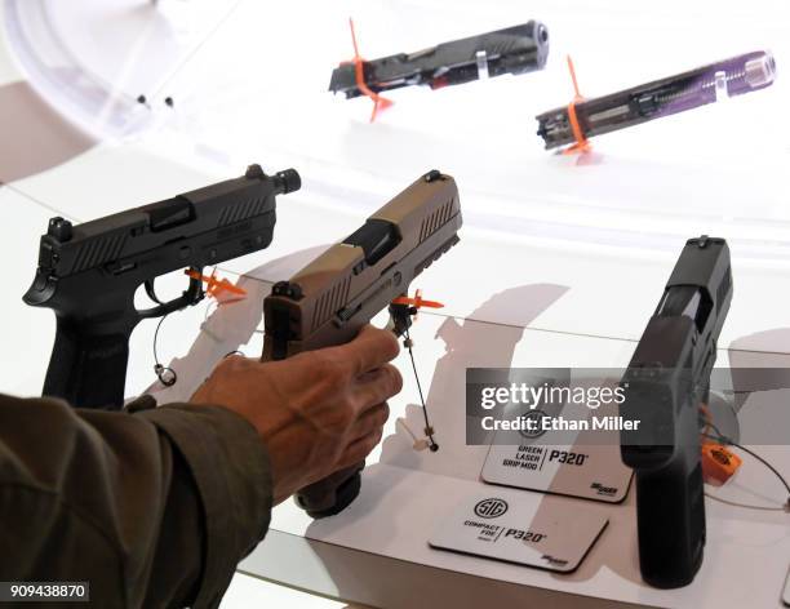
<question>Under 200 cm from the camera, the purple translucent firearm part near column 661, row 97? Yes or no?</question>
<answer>Yes.</answer>
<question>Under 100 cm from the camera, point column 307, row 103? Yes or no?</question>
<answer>No.</answer>
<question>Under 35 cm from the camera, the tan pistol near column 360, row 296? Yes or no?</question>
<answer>No.</answer>
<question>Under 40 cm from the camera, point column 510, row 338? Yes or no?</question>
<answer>No.</answer>
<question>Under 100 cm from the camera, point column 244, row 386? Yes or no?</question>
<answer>Yes.</answer>
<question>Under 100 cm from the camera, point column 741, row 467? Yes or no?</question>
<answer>Yes.</answer>
